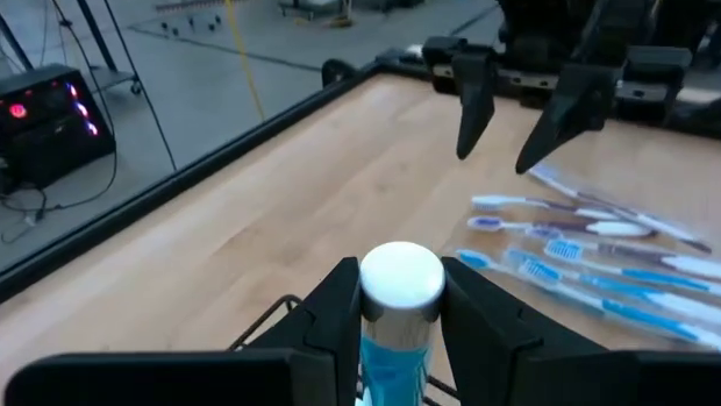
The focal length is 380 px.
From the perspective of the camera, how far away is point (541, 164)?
453 millimetres

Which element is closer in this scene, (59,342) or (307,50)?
(59,342)

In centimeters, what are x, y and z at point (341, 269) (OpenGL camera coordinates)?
(-0.5, -1.7, -9.7)

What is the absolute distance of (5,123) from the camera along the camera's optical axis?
1.89 m

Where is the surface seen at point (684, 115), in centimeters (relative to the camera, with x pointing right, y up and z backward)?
(43.7, 11.8, -50.2)

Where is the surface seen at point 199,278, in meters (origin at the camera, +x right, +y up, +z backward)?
(-0.149, -0.070, -0.347)

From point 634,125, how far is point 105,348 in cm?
67.5

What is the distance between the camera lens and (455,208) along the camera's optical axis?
1.338ft

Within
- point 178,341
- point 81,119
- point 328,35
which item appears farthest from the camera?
point 328,35

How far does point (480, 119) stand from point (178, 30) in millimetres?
5094

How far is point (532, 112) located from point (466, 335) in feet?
1.88

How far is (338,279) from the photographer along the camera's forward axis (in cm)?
8.9

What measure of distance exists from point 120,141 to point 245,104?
85.2cm

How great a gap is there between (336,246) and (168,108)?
286.2cm

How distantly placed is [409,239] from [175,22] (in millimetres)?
5375

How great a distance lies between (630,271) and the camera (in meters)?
0.32

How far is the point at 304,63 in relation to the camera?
3359 millimetres

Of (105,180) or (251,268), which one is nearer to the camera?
(251,268)

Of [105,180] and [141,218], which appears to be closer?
[141,218]

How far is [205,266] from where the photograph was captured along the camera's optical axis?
357 mm

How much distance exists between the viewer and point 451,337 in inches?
3.47

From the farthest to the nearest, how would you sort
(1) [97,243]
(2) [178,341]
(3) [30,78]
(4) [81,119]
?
(4) [81,119] > (3) [30,78] > (1) [97,243] > (2) [178,341]

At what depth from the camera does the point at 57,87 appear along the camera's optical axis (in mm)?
2010
